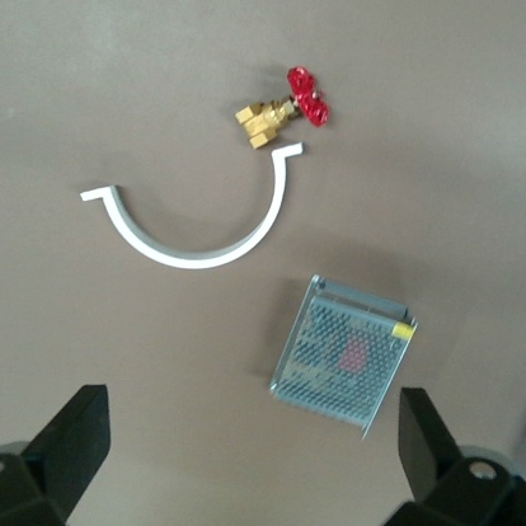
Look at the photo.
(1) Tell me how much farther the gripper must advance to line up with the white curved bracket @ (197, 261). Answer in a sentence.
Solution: The forward distance from the fingertips along the gripper's pointing direction to the white curved bracket @ (197, 261) is 285mm.
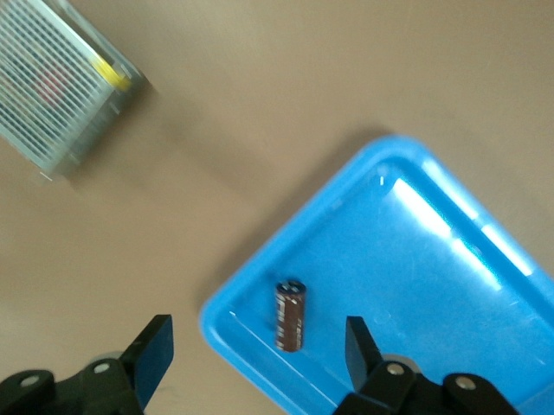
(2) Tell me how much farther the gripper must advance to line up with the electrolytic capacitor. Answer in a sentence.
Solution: The forward distance from the fingertips along the gripper's pointing direction to the electrolytic capacitor is 131mm.
